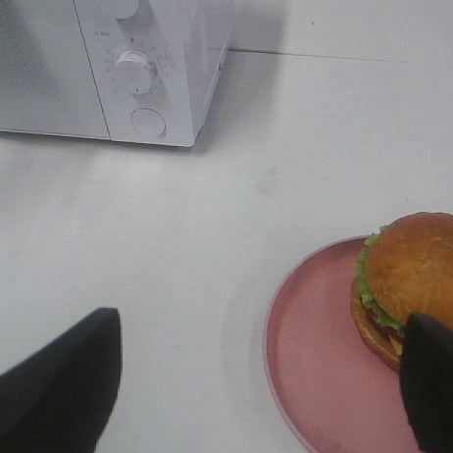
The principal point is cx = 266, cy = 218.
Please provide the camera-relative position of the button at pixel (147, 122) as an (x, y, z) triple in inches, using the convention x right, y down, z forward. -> (-4.9, -3.9, 20.3)
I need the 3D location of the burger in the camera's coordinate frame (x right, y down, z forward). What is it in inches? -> (4.2, 1.2, 12.7)
